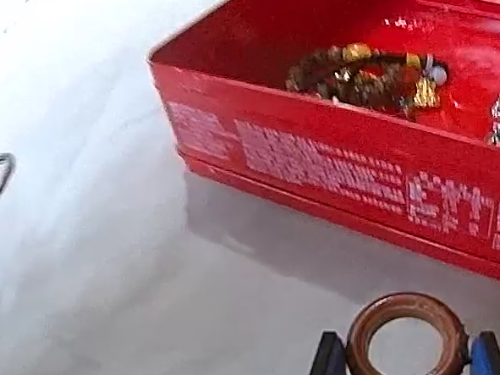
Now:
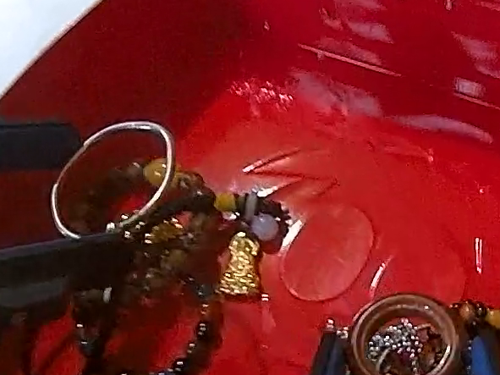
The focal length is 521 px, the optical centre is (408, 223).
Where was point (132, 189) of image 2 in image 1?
[332, 66]
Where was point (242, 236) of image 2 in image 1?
[423, 82]
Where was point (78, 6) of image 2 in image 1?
out of view
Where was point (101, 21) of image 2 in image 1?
out of view
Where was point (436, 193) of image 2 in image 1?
out of view
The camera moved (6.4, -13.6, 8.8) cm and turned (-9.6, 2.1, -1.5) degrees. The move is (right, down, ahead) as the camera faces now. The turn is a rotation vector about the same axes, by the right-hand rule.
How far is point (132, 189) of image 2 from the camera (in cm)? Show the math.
In image 1: (332, 66)
Lens distortion: too large to triangulate
Depth ≈ 20.4 cm
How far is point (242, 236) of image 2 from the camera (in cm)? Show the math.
In image 1: (423, 82)
Lens distortion: too large to triangulate
Depth ≈ 19.2 cm
